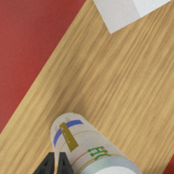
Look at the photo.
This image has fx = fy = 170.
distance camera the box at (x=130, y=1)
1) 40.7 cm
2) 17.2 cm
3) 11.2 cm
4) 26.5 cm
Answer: 2
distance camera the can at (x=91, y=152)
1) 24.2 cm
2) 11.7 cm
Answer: 2
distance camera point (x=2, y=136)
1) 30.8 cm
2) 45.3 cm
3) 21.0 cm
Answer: 3
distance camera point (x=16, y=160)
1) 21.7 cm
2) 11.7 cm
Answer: 1
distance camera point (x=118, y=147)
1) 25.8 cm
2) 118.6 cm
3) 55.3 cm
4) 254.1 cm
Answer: 1
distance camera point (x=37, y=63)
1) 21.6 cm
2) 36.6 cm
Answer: 1
